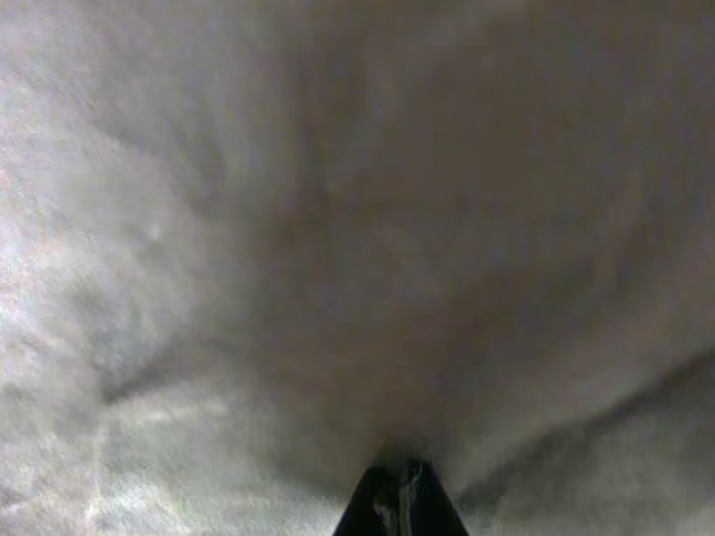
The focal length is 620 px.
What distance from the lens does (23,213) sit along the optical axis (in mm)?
97

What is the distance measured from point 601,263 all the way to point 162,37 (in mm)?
67

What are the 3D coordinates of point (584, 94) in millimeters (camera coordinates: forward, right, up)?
(77, 29, 22)

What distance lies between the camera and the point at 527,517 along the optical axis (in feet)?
0.31

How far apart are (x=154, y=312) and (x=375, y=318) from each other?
0.113ft

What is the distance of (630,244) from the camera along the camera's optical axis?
0.08 metres

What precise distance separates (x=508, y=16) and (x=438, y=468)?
0.07 meters

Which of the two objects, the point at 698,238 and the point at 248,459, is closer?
the point at 698,238

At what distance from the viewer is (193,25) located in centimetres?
8.5

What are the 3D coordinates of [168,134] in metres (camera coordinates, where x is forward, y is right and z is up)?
(0.089, -0.026, 0.019)

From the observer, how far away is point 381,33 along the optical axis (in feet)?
0.26

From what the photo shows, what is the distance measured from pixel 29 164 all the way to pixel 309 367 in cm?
5.1

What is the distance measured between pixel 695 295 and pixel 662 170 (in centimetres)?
1.8

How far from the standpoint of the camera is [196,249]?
93mm

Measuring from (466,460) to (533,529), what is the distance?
0.02 meters

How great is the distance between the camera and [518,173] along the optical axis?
0.267ft

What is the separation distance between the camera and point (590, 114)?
3.06 inches

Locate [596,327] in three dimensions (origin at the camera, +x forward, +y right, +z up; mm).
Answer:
(85, 34, -8)

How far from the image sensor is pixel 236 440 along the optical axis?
101 mm
